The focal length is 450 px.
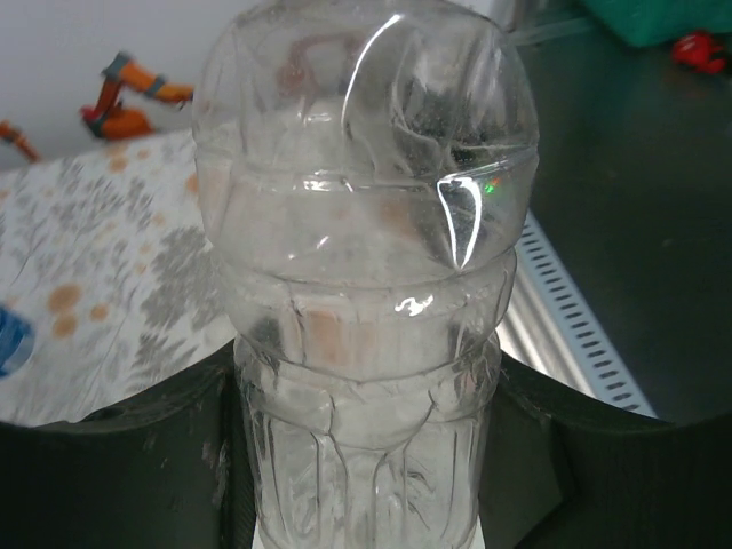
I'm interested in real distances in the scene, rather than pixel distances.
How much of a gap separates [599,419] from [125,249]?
0.589m

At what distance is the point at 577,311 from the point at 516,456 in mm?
420

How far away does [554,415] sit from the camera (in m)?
0.073

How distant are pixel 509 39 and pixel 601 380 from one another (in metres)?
0.582

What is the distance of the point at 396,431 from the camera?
0.084 meters

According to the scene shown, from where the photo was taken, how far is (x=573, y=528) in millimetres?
67

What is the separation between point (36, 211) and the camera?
606mm

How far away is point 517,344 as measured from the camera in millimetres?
446

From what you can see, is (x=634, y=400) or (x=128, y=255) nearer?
(x=634, y=400)

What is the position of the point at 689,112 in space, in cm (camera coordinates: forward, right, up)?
(60.8, 44.9, 22.3)

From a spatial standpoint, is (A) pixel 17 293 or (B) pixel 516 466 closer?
(B) pixel 516 466

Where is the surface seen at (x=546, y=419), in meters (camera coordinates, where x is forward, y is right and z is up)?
(0.071, 0.029, -0.023)

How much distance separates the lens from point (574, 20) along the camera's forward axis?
2.469 ft

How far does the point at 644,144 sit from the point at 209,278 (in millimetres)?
577

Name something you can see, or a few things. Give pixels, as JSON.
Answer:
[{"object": "clear plain bottle", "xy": [366, 229]}]

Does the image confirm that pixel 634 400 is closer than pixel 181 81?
Yes

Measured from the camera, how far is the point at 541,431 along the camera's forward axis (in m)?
0.072

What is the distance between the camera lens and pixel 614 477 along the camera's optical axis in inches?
2.03
